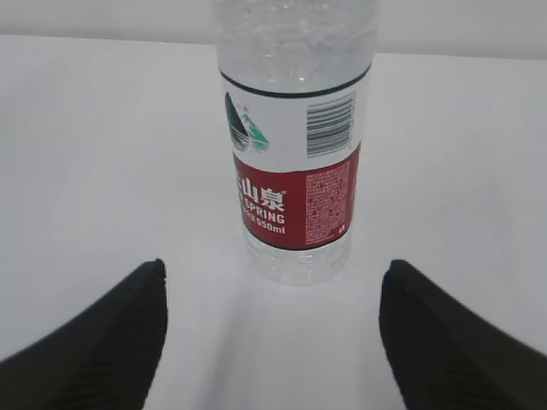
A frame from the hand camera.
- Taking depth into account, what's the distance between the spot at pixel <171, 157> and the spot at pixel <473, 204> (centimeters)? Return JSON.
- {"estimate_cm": 22.0}
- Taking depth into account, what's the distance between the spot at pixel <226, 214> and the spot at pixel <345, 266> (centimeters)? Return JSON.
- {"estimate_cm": 8.6}
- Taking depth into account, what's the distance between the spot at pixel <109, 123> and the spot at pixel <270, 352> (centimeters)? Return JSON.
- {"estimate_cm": 25.3}
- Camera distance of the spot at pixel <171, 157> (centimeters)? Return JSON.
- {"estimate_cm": 32.8}
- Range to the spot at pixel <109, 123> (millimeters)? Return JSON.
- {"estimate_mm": 367}
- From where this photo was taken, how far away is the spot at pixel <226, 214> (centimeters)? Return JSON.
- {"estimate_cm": 28.0}
